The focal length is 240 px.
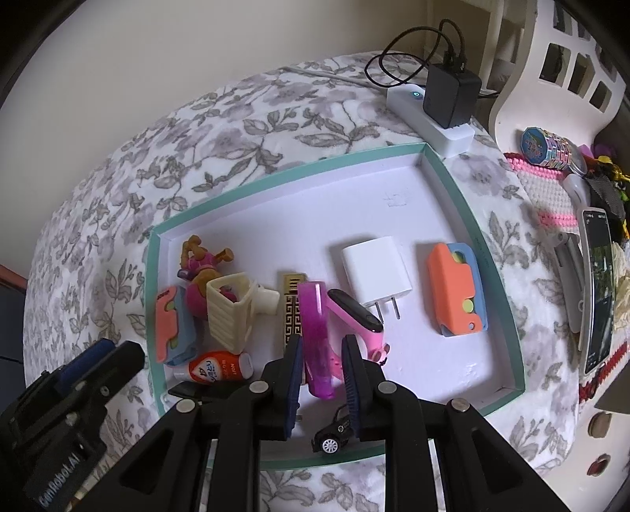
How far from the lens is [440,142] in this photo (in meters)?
0.21

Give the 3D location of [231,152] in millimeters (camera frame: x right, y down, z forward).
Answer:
(-111, -158, 262)

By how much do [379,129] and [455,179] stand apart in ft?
0.34

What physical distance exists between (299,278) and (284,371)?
95 millimetres

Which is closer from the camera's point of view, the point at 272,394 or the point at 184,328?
the point at 272,394

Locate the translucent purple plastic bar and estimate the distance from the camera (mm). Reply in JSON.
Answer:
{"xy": [317, 339], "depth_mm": 139}

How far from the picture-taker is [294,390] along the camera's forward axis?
3.36 inches

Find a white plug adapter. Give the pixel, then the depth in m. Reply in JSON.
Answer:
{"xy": [376, 272], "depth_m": 0.163}

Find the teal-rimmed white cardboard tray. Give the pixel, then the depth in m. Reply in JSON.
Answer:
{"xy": [495, 299], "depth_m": 0.153}

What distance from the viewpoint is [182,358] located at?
166mm

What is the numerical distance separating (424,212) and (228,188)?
20.6 cm

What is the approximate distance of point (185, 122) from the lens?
0.32 metres

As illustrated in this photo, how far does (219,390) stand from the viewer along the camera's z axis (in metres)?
0.15

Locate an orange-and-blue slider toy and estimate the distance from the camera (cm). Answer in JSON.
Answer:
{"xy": [457, 292], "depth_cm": 15.6}

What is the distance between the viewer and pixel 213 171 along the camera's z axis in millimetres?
258

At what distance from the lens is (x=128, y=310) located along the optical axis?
0.23m

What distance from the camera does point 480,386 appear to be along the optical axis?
5.93 inches

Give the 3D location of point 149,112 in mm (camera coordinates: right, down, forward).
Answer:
(-368, -358, 333)

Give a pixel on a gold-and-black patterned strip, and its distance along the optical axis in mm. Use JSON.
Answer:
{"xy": [292, 311], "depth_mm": 171}

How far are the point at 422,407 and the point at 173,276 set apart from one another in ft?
0.81

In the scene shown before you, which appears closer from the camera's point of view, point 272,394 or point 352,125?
point 272,394

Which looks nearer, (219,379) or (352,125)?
(219,379)
